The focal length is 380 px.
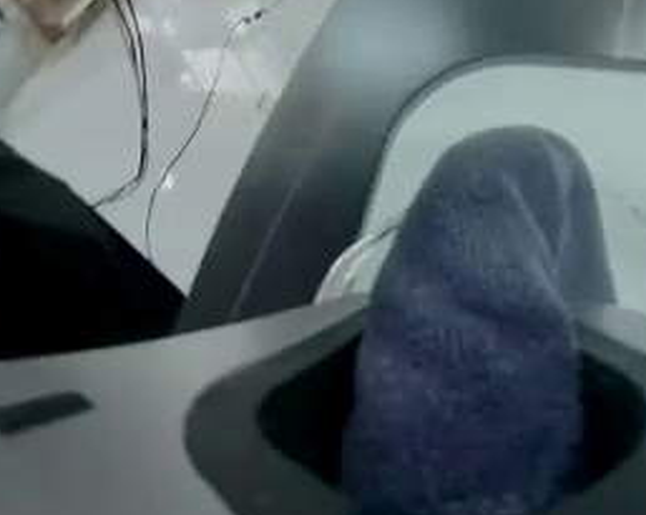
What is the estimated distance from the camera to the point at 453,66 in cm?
21.1

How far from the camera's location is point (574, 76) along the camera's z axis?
18.6cm

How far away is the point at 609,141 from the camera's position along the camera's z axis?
0.650 feet

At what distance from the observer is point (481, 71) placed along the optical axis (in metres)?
0.207

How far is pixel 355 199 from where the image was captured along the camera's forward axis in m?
0.211

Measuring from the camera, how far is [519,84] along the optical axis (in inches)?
8.03

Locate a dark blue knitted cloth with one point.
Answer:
(468, 332)

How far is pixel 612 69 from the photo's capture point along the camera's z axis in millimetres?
171

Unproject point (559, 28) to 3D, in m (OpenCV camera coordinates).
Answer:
(0.157, -0.150, 0.190)

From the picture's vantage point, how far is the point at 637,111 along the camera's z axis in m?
0.179
